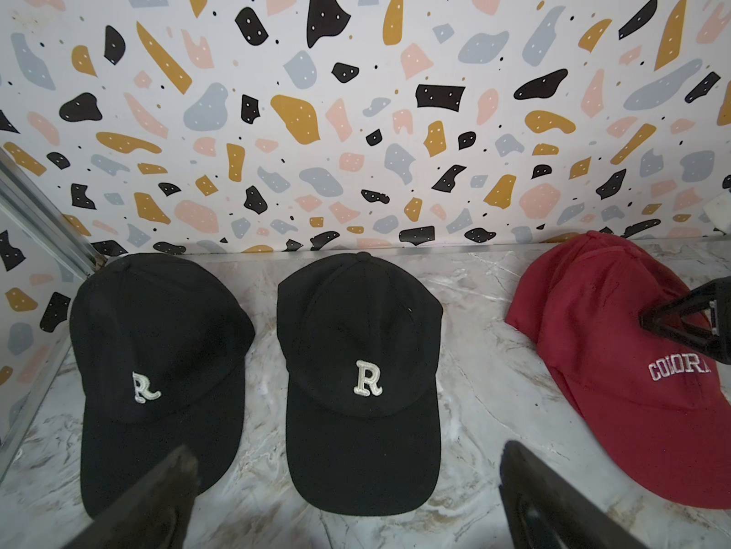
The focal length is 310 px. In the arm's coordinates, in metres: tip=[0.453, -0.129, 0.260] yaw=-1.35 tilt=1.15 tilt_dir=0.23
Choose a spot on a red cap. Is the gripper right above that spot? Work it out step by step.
Red cap: at (641, 387)
Spot straight below the gripper: (350, 517)
Error right in the image ~ 0.287 m
Error up in the image ~ 0.095 m
Image right, in the arm's axes = (cos(yaw), sin(yaw)) = (cos(-1.35), sin(-1.35)) = (0.219, -0.976)
Image up, in the arm's axes = (-sin(yaw), cos(yaw)) = (0.976, 0.219)
Move = error right * image right + error up * image up = 0.287 * (0.219, -0.976) + 0.095 * (0.976, 0.219) = (0.156, -0.259) m
Goal = tip + move = (0.453, -0.129) + (0.156, -0.259) = (0.609, -0.388) m
Length of the move = sqrt(0.156**2 + (-0.259)**2) = 0.302 m
Lined up (within 0.02 m)? 0.302 >= 0.02, so no
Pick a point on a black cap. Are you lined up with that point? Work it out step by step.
Black cap: at (358, 313)
Spot straight below the gripper: (350, 517)
Error right in the image ~ 0.009 m
Error up in the image ~ 0.147 m
Image right, in the arm's axes = (cos(yaw), sin(yaw)) = (cos(-1.35), sin(-1.35)) = (0.219, -0.976)
Image up, in the arm's axes = (-sin(yaw), cos(yaw)) = (0.976, 0.219)
Move = error right * image right + error up * image up = 0.009 * (0.219, -0.976) + 0.147 * (0.976, 0.219) = (0.145, 0.023) m
Goal = tip + move = (0.453, -0.129) + (0.145, 0.023) = (0.598, -0.106) m
Length of the move = sqrt(0.145**2 + 0.023**2) = 0.147 m
Lined up (within 0.02 m)? 0.147 >= 0.02, so no
